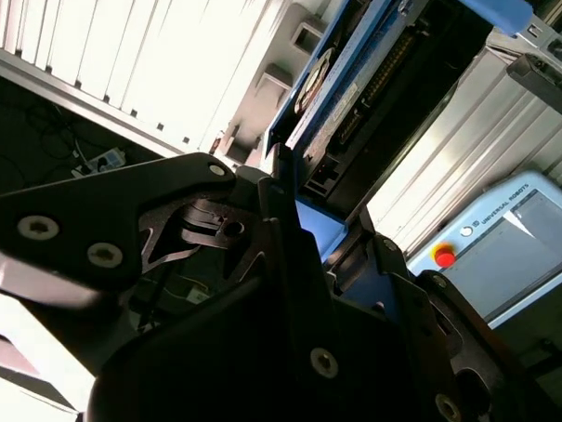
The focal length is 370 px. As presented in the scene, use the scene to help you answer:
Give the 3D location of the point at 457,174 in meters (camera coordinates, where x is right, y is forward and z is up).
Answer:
(0.262, 0.539, 0.054)

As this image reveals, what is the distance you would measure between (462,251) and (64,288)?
60.3 cm

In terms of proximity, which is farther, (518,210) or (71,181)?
(518,210)

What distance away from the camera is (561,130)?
49.6cm

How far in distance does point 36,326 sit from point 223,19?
46.1cm

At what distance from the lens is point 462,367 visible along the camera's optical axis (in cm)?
10.3

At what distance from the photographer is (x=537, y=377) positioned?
1.994 m

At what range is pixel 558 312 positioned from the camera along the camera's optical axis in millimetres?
1766

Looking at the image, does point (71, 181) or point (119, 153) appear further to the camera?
point (119, 153)

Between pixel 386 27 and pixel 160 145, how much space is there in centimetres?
46.6

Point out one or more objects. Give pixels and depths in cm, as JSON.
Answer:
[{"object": "disk", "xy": [357, 75], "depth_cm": 13.1}]

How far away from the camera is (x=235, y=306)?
0.256 feet

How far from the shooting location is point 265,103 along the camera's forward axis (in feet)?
1.612

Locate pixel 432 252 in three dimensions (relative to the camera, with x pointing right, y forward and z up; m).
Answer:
(0.237, 0.572, -0.065)

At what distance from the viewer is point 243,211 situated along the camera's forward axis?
11.0 centimetres

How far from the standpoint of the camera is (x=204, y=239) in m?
0.109

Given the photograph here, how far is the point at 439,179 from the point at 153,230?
0.530 meters

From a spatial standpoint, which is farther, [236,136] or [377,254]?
[236,136]
